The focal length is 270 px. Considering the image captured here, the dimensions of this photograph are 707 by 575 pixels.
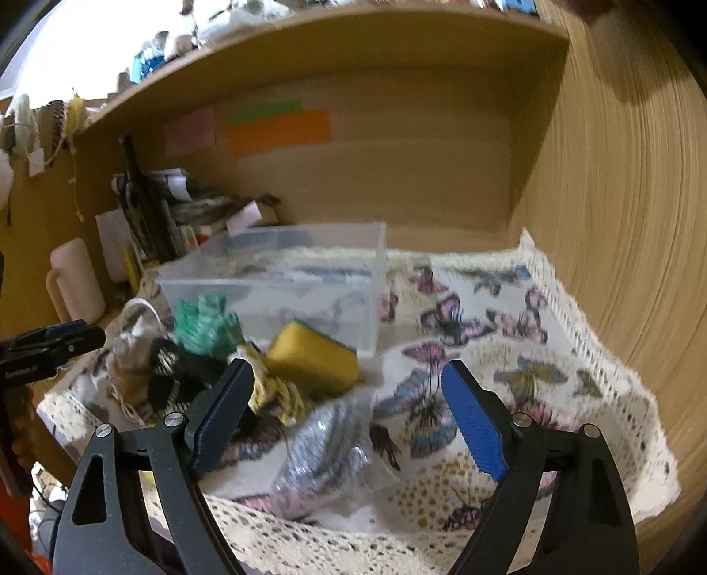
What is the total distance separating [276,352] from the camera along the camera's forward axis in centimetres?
18.6

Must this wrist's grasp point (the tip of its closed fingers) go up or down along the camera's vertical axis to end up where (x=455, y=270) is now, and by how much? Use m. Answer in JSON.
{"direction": "up", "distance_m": 0.068}

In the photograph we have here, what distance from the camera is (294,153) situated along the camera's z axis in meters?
0.439

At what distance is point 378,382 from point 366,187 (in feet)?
1.148

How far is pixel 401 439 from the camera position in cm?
15.9

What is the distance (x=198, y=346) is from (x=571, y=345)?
1.138ft

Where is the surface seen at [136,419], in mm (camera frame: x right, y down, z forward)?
(-185, 110, 167)

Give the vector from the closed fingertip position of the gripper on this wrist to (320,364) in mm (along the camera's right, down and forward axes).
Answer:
(-20, 13, 58)

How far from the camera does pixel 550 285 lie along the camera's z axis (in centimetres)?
27.4

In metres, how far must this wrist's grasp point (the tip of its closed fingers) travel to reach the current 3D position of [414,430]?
0.080

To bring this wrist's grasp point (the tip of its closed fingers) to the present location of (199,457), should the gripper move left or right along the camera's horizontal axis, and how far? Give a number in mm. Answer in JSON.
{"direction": "left", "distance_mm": 41}

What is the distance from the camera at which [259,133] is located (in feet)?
1.397

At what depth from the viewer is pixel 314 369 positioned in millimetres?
187

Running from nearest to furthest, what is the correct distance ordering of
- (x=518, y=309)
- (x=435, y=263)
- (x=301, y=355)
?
(x=301, y=355) → (x=518, y=309) → (x=435, y=263)

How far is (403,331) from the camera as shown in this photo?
277 millimetres

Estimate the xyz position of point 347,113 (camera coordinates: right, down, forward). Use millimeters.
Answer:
(0, -304, 390)

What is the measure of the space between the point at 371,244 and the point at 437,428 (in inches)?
10.20

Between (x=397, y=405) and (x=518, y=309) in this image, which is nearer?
(x=397, y=405)

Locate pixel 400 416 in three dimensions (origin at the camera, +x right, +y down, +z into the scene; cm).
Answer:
(3.7, 8.5, 17.4)

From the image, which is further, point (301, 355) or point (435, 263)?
point (435, 263)

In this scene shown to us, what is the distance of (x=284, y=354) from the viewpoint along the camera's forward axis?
7.15 inches

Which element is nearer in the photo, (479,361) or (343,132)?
(479,361)

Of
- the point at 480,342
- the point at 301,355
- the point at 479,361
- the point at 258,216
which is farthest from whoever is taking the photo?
the point at 258,216

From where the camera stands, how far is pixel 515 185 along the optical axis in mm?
368

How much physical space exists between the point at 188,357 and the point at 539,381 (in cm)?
27.2

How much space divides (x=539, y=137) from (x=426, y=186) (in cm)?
21.9

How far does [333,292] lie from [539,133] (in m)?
0.352
